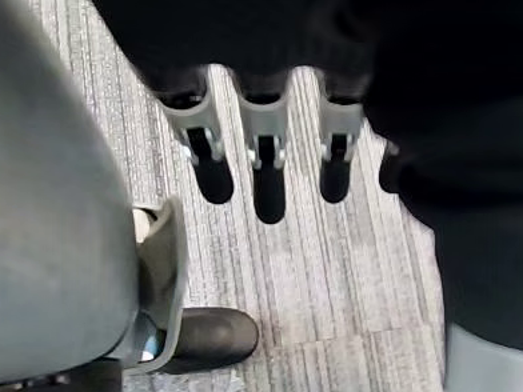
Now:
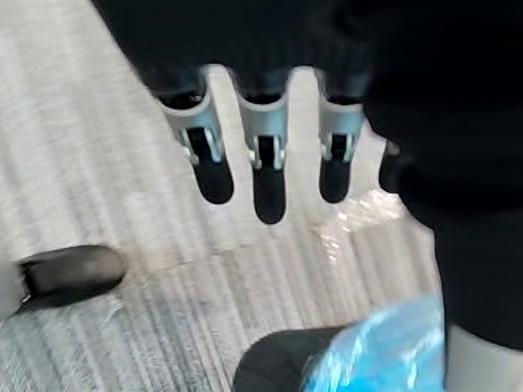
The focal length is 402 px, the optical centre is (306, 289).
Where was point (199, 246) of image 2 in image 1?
[341, 321]
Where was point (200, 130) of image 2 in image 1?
on the gripper
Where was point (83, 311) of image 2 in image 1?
[202, 380]
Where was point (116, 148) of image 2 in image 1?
hidden
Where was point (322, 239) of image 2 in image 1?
hidden
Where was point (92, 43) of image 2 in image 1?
hidden
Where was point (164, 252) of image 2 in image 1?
[302, 324]
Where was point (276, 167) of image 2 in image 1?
on the gripper
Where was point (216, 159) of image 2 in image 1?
on the gripper
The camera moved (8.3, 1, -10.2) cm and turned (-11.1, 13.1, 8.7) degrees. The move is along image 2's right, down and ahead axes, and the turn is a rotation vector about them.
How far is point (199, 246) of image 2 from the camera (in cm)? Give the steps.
In image 1: (341, 321)
Lens distortion: small
Corrected for the turn = (341, 321) rotated by (11.1, -13.1, -8.7) degrees = (247, 244)
Parallax in x = 247 − 199 = 48 px
Pixels from centre = 247 − 306 = -59 px
Depth = (focal length × move right − pixels from centre × move ahead) ÷ parallax = (402 × 8.3 − (-59) × (-10.2)) ÷ 48 = (3336.6 − 601.8) ÷ 48 = 2734.8 ÷ 48 = 57.0 cm
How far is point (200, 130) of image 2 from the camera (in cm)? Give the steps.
In image 1: it moves with the camera, so can't triangulate
Depth by eye ≈ 14.1 cm
